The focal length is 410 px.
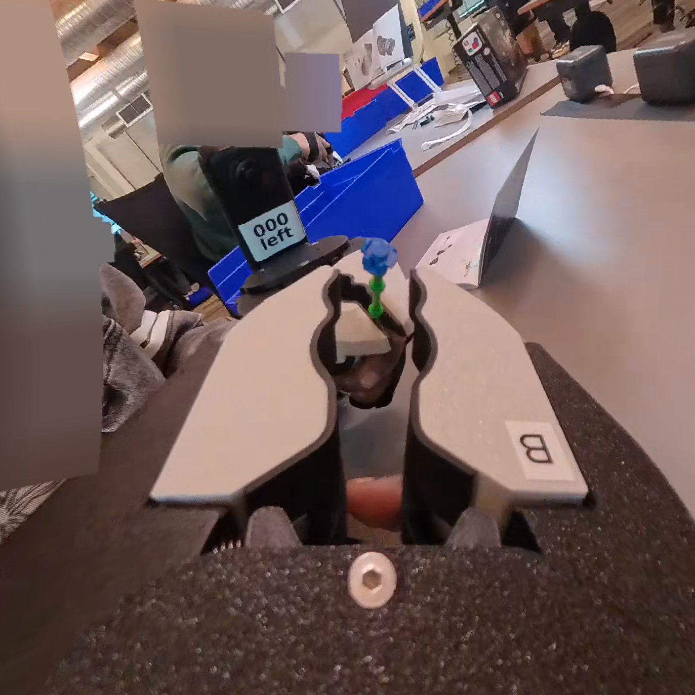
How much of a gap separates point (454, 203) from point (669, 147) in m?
0.25

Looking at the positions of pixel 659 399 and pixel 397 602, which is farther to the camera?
pixel 659 399

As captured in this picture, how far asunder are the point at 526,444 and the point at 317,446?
0.04 m

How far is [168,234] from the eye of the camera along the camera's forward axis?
1.20 m

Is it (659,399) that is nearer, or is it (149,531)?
(149,531)

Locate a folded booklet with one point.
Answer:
[473,249]

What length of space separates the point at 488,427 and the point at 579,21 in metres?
3.56

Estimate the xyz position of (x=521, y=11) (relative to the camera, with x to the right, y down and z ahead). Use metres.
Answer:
(1.175, -2.268, 2.389)

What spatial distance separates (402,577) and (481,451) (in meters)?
0.03

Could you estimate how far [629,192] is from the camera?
326 mm

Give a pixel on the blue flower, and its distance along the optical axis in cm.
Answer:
[378,254], 12.5 cm

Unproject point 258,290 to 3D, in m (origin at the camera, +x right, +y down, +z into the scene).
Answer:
(-0.050, -0.035, 0.240)

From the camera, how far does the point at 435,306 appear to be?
4.11 inches

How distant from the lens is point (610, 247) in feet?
0.96

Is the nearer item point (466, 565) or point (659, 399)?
point (466, 565)

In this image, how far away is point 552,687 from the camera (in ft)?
0.15

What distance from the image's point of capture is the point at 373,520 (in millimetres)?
243

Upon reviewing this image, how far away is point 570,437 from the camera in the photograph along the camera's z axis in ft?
0.24

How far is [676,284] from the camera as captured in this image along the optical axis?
235 mm
